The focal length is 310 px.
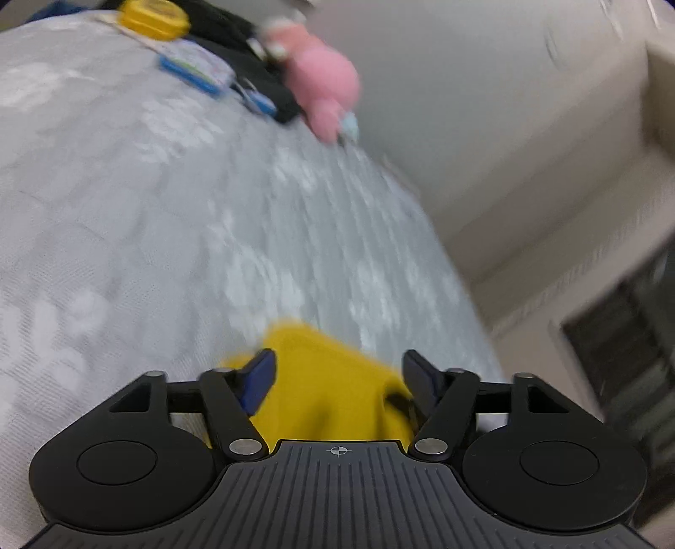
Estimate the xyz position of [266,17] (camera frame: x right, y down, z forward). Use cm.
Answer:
(-25.2, -91.2, 80.1)

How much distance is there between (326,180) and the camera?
64.7cm

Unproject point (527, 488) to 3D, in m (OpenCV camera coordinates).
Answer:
(0.036, 0.040, 0.042)

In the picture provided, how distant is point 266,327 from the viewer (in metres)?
0.285

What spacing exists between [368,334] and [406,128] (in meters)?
1.078

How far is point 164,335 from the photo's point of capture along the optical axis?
199 mm

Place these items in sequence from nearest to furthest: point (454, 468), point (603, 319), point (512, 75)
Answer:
point (454, 468) < point (512, 75) < point (603, 319)

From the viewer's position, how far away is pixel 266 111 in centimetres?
57.9

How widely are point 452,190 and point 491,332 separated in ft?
2.814

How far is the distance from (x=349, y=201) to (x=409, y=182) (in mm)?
784

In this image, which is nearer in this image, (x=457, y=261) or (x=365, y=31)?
(x=365, y=31)

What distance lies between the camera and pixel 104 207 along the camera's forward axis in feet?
0.681

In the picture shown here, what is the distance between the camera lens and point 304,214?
480mm

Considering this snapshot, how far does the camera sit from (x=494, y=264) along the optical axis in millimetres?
1788

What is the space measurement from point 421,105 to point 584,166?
108.1 centimetres

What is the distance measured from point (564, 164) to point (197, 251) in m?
1.813

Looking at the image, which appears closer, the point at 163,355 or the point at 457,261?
the point at 163,355

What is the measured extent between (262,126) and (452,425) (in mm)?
631

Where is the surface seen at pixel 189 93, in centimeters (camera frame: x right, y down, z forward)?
(-25.2, -31.0, 42.3)

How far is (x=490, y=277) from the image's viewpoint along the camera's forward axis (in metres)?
1.797

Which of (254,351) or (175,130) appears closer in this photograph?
(254,351)

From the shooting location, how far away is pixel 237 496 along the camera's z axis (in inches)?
1.77

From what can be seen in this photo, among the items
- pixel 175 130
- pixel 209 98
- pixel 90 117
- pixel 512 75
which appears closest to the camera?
pixel 90 117
